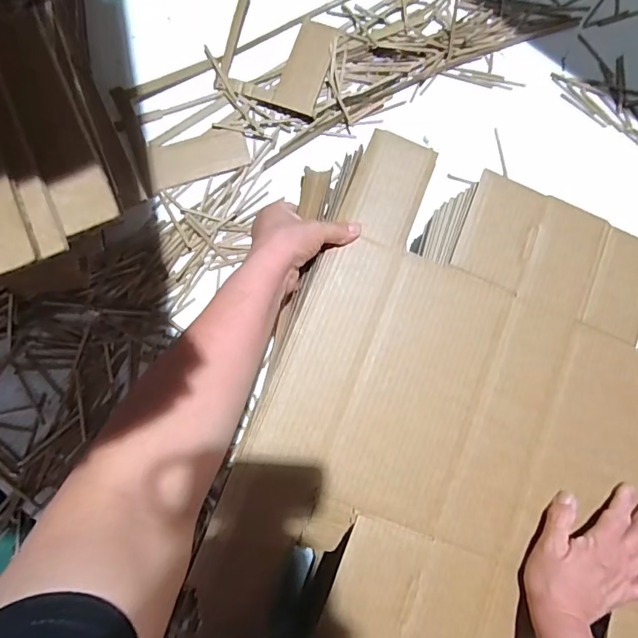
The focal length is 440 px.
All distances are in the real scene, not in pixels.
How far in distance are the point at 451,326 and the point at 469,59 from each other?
38.4 centimetres

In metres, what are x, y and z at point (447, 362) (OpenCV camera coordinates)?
(0.128, 0.044, 0.438)

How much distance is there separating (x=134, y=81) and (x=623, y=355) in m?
0.639

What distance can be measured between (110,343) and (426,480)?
37.1 centimetres

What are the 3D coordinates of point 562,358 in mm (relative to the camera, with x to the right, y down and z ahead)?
(248, 40, 452)

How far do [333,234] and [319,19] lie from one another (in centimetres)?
34.0

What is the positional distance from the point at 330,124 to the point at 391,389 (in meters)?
0.339

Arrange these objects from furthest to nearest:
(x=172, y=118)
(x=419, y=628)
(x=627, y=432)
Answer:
(x=172, y=118), (x=627, y=432), (x=419, y=628)

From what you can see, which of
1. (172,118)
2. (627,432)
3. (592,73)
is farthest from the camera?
(592,73)

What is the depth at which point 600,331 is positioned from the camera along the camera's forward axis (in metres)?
0.459

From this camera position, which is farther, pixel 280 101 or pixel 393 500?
pixel 280 101

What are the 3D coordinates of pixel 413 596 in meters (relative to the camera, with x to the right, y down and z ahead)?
(0.087, 0.257, 0.409)

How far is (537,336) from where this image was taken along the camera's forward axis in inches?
17.77

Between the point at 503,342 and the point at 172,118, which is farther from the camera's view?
the point at 172,118

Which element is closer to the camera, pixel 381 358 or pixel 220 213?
pixel 381 358

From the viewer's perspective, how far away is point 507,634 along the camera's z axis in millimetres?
423

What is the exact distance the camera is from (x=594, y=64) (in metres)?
0.600

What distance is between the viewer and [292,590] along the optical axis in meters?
0.486

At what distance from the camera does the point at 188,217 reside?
0.523 metres

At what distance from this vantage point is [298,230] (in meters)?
0.402

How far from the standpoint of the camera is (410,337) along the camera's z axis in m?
0.436

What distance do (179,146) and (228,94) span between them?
89mm

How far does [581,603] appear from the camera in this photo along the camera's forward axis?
0.395 m
